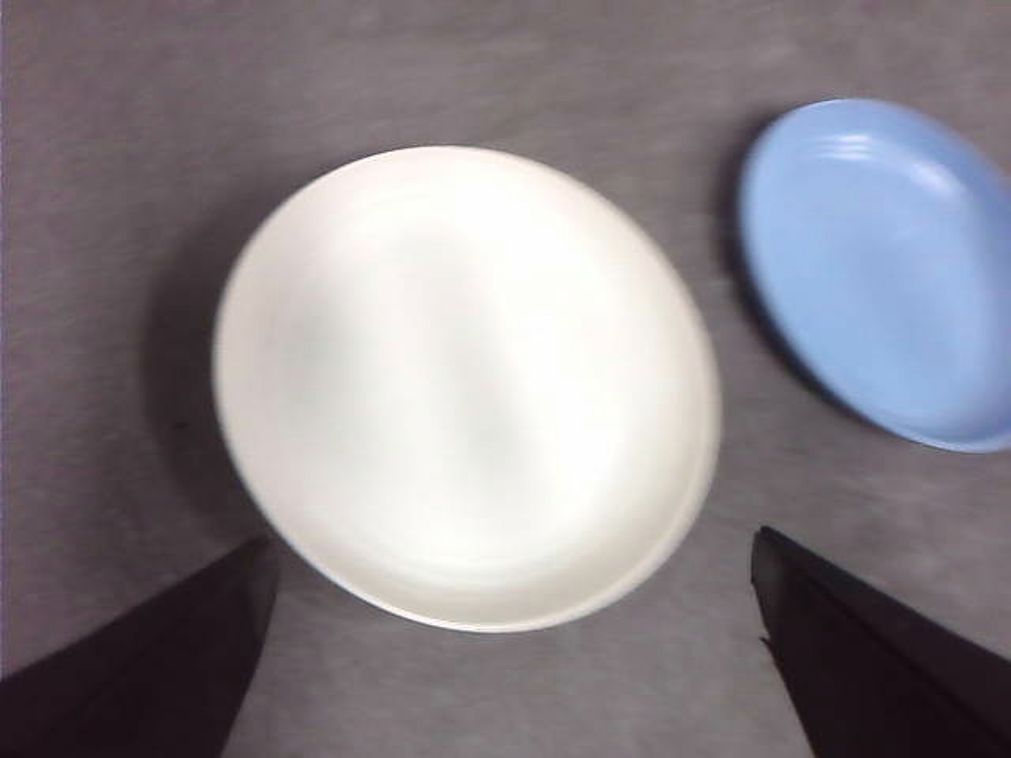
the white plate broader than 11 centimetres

yes

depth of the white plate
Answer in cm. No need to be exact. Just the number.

31

